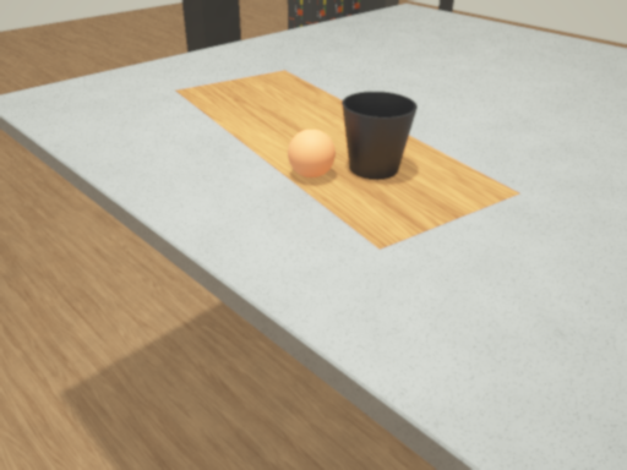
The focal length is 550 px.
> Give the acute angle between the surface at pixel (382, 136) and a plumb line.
Roughly 9 degrees.
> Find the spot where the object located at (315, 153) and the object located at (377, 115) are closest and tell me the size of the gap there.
Roughly 0.6 inches.
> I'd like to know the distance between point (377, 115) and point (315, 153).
Roughly 4.5 inches.
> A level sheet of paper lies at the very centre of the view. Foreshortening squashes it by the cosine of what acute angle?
Roughly 56 degrees.
